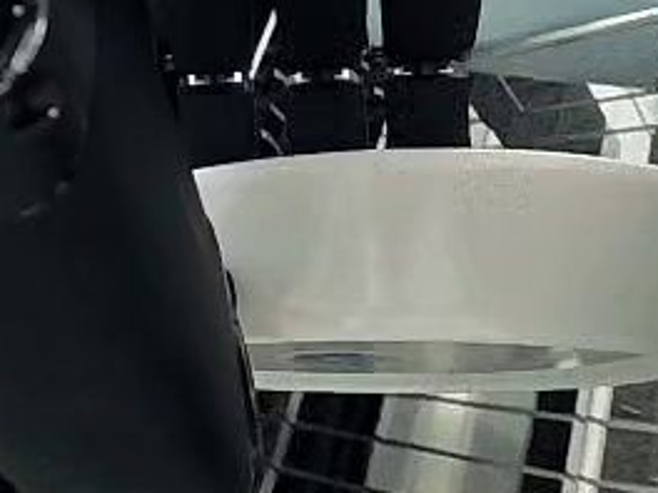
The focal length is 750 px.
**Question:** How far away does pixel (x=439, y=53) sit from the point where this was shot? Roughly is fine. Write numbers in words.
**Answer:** Fourteen centimetres

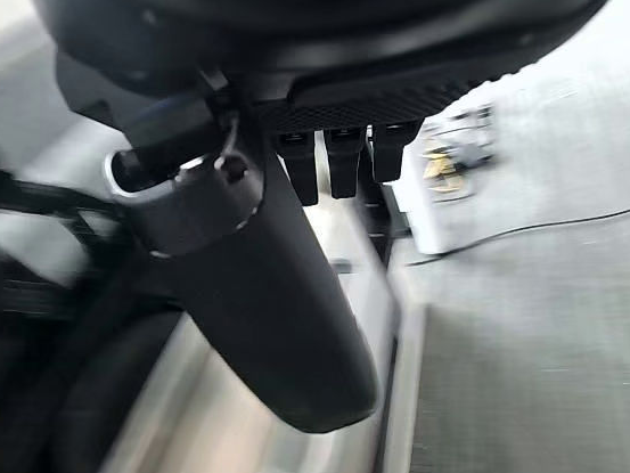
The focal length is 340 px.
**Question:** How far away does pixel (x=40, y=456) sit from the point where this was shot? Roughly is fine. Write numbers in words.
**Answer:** Ten centimetres

